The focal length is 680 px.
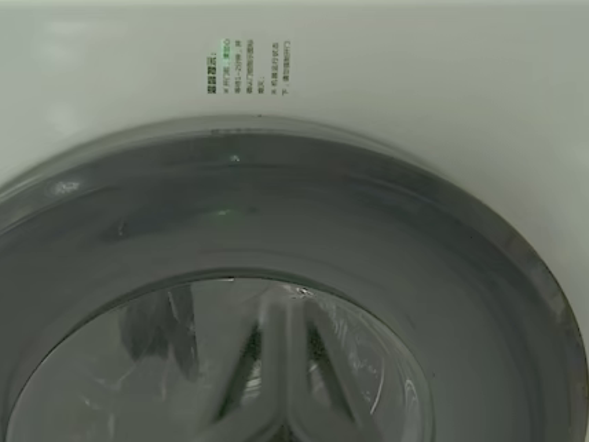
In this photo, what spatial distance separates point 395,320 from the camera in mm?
412

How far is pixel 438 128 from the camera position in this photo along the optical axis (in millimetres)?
410

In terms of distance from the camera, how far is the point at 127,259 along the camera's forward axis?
36.4 centimetres

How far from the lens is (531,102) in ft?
1.366

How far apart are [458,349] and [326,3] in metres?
0.214

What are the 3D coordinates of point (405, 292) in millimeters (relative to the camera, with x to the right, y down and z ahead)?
(63, 42, 400)

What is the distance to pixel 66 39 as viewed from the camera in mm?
352

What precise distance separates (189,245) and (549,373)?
234 millimetres

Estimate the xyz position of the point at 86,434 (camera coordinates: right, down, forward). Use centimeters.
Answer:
(-14.1, 14.2, 43.4)

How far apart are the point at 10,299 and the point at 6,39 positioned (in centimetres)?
13.2

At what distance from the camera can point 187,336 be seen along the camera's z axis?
1.411ft

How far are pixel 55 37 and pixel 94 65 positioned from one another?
22 millimetres

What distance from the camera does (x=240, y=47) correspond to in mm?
372

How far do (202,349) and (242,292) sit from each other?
0.172 ft

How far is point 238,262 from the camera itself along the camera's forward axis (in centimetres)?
37.9

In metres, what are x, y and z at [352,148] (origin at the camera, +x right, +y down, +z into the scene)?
(0.029, -0.037, 0.361)

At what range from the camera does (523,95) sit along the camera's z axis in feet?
1.359

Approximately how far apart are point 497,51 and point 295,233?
155mm
